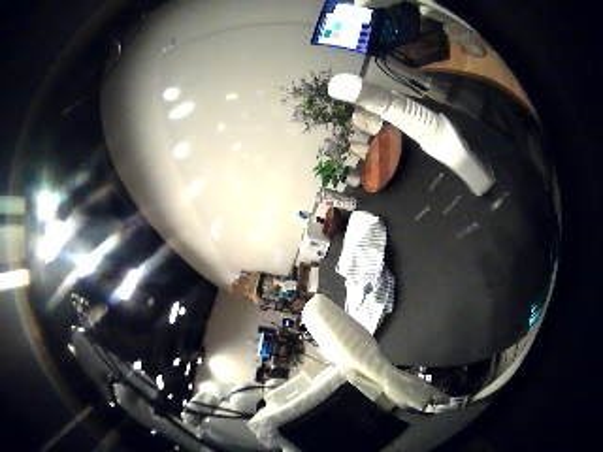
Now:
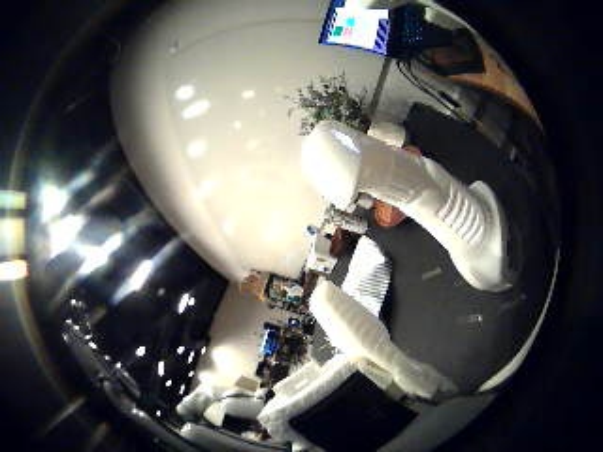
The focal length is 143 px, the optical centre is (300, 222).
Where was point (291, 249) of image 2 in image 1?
[280, 247]
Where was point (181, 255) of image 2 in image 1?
[170, 262]
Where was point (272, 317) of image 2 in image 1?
[266, 319]
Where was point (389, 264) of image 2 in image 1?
[384, 221]
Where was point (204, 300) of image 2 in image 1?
[194, 308]
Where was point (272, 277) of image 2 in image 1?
[262, 277]
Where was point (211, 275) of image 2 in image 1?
[200, 283]
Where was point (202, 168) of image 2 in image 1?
[191, 165]
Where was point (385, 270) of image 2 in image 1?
[381, 227]
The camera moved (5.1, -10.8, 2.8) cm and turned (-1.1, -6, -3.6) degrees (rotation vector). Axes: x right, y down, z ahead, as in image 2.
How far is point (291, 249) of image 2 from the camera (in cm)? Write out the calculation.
Match in image 1: (280, 247)
Lens distortion: small
Without the rotation = (280, 247) rotated by (1.1, 6, 3.6) degrees = (294, 243)
Parallax in y = 243 − 249 = -6 px, too small to triangulate
Estimated depth ≈ 172.6 cm
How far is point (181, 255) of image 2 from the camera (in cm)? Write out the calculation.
Match in image 1: (170, 262)
Lens distortion: too large to triangulate
Estimated depth ≈ 321.3 cm
